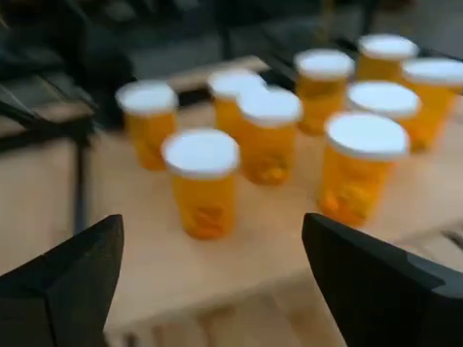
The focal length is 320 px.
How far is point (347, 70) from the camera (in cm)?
27.2
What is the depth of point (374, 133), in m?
0.19
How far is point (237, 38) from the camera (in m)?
3.33
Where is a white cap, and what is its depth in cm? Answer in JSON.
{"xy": [199, 151], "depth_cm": 19.8}
